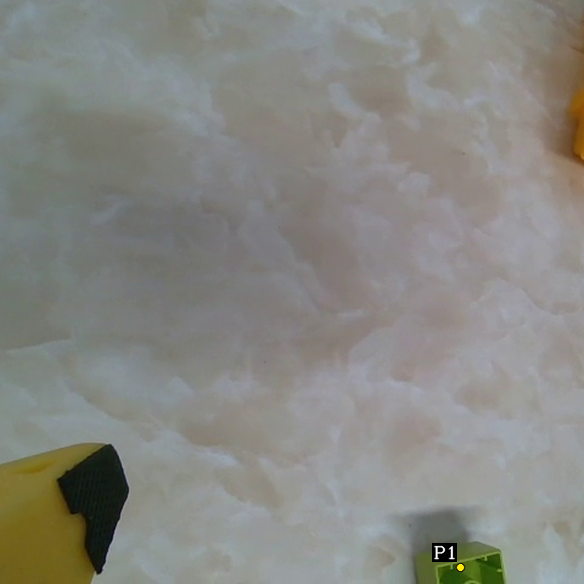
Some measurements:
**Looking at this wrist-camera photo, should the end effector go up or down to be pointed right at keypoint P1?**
To be aimed dead at keypoint P1, I should move in my camera view down.

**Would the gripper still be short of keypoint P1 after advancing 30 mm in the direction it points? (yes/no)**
Yes

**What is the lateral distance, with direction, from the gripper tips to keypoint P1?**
To line the gripper up with keypoint P1, it needs to move 46 mm right.

